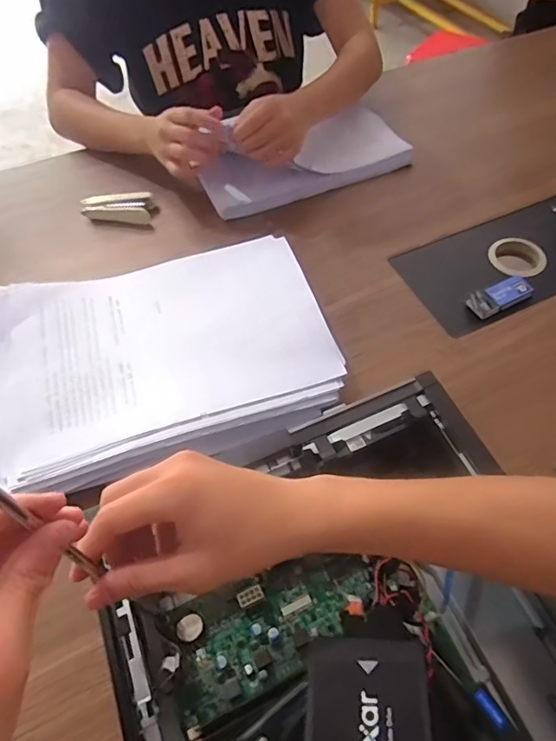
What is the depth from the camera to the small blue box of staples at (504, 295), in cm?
60.1
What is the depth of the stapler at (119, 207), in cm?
68.6
